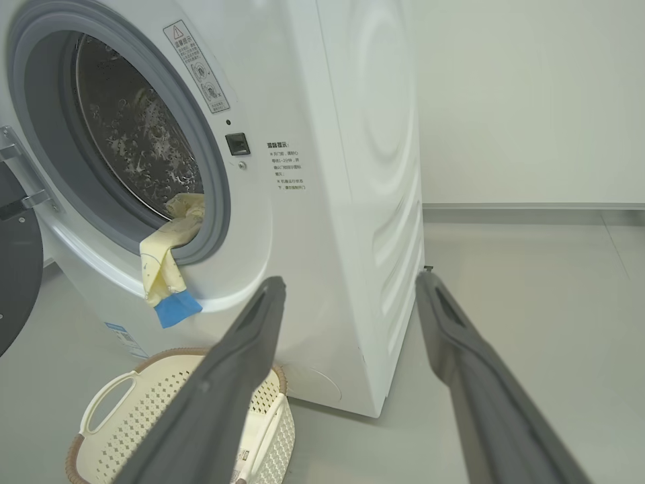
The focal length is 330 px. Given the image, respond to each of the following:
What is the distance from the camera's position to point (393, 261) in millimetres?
554

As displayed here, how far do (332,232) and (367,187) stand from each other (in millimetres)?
99

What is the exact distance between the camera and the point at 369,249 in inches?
17.27

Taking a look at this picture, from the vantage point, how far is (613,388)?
19.77 inches

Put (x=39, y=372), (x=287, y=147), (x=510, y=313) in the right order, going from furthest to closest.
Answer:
(x=39, y=372)
(x=510, y=313)
(x=287, y=147)

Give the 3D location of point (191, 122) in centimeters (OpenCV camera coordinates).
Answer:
(-13.5, -12.4, 35.4)

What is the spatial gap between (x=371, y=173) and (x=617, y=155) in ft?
2.526

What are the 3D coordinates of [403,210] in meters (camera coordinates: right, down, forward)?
(0.148, -0.056, 0.590)

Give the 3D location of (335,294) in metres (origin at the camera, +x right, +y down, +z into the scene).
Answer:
(0.017, 0.062, 0.396)

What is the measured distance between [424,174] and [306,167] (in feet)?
2.367

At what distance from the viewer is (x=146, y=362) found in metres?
0.606

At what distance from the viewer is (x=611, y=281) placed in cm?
69.4

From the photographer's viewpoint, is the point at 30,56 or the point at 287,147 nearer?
the point at 287,147

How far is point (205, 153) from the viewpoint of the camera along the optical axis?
0.373 meters

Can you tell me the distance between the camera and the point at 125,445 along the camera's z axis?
552 mm

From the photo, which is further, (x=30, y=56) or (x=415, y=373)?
(x=415, y=373)

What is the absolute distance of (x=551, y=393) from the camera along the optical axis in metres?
0.523

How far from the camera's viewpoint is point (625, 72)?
0.663m

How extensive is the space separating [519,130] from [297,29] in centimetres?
76.7

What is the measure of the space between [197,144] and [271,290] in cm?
31.7

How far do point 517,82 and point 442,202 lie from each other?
0.367 metres

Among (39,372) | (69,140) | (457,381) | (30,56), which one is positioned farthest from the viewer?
(39,372)

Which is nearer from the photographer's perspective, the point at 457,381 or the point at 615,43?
the point at 457,381
